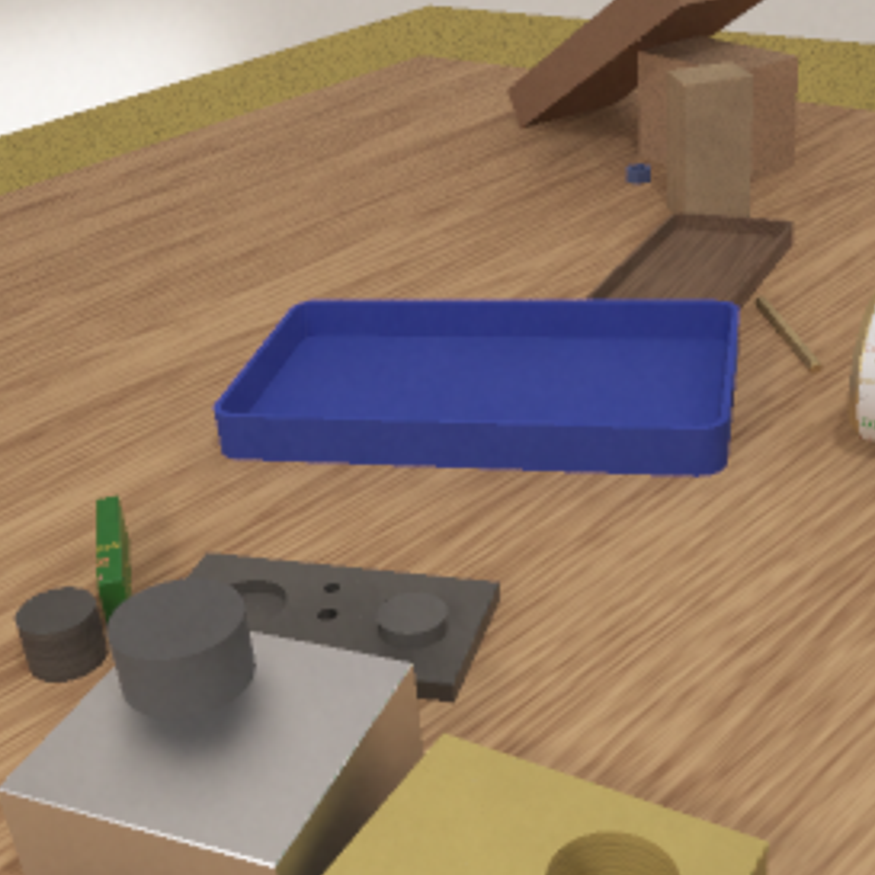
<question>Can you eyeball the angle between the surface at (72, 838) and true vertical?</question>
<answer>0°.</answer>
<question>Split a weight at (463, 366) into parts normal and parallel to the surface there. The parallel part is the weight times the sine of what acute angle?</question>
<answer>0°.</answer>
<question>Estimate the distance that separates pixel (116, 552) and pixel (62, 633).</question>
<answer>5cm.</answer>
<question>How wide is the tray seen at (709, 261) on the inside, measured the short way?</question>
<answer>7cm.</answer>
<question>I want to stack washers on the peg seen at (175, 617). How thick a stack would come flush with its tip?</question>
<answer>2cm.</answer>
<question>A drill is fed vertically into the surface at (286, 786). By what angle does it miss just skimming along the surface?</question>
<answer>90°.</answer>
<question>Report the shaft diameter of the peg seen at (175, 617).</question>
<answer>4cm.</answer>
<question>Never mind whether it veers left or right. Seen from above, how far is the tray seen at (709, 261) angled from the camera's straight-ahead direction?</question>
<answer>31°.</answer>
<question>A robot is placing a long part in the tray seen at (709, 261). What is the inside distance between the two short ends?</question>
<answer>13cm.</answer>
